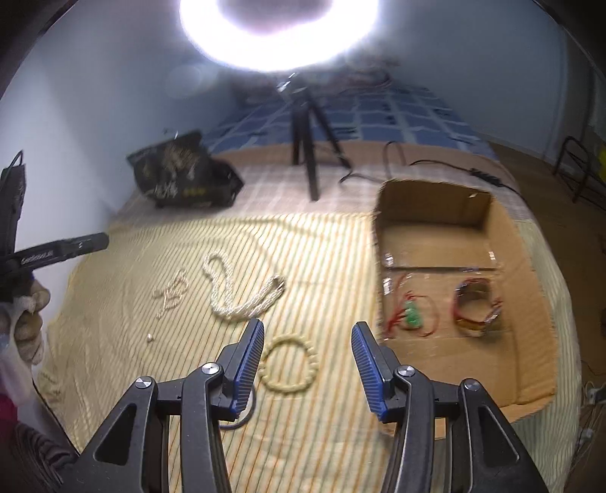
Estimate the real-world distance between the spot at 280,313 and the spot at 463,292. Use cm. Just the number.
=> 19.8
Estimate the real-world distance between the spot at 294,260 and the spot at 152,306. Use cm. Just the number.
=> 21.4
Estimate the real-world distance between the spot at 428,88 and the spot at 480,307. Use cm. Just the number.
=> 154.2
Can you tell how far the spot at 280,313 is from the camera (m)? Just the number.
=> 0.245
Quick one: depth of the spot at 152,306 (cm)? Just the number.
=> 27.8
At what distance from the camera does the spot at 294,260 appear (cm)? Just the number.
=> 28.5
